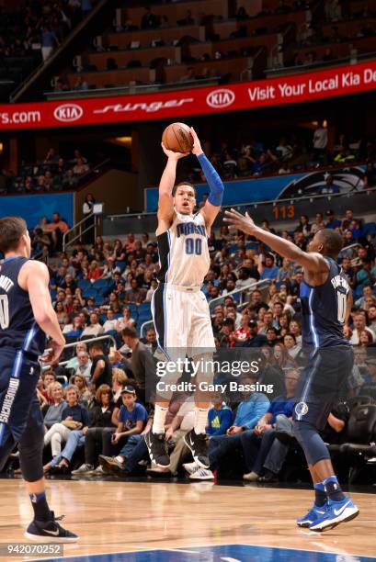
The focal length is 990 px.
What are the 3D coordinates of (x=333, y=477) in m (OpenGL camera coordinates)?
(1.07, -1.44, -7.25)

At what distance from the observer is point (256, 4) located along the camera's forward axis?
29.7 m

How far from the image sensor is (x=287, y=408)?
11469 mm

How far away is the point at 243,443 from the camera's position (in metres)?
11.4

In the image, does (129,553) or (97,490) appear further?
(97,490)

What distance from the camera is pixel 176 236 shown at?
8.53 metres

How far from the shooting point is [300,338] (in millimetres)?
13219

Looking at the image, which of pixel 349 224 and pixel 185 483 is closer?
pixel 185 483

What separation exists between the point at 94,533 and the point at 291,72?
19.4m

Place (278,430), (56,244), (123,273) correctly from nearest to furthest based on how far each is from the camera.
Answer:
(278,430), (123,273), (56,244)

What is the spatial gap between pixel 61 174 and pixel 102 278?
7.66 m

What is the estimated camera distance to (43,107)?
28141 millimetres

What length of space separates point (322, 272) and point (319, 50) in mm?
19362

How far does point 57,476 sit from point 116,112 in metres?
16.3

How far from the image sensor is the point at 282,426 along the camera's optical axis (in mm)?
11047

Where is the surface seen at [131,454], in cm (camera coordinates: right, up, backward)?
(-70, -215, -1226)

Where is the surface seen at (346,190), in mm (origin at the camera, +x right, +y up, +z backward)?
(3534, 2024, -22094)

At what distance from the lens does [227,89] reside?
25.7 metres

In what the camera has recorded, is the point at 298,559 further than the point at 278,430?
No

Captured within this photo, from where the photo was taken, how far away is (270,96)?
982 inches

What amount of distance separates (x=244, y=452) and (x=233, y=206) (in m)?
12.6

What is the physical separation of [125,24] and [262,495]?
2328 cm

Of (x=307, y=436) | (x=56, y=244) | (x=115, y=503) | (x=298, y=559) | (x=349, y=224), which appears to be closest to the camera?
(x=298, y=559)
